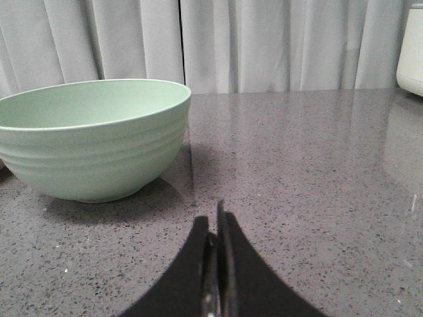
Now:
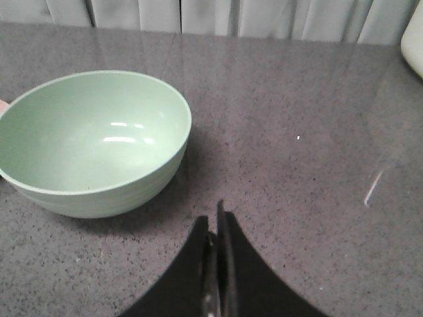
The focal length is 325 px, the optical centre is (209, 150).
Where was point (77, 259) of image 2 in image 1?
[57, 246]
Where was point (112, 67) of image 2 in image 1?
hidden
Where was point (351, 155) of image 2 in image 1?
[371, 152]
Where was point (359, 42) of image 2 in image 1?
[356, 88]
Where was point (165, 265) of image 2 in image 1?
[164, 246]
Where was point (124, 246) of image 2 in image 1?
[116, 232]
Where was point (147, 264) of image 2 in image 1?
[142, 246]
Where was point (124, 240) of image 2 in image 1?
[116, 227]
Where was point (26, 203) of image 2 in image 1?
[9, 204]
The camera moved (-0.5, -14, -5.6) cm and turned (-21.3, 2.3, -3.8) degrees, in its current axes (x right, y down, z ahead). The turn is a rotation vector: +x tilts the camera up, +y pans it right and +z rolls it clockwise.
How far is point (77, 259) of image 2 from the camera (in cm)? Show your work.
Match in image 1: (57, 246)
Lens distortion: small
Corrected for the turn = (57, 246) rotated by (21.3, -2.3, 3.8) degrees = (44, 113)
Disparity in y = 113 − 259 = -146 px
Pixels from centre = 113 − 150 = -37 px
Depth = (focal length × move down − pixels from centre × move ahead) ÷ disparity = (325 × (-14) − (-37) × (-5.6)) ÷ (-146) = (-4550 − 207.2) ÷ (-146) = -4757.2 ÷ (-146) = 32.6 cm
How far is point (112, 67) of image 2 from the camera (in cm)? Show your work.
Match in image 1: hidden, so can't triangulate
Depth ≈ 58.3 cm
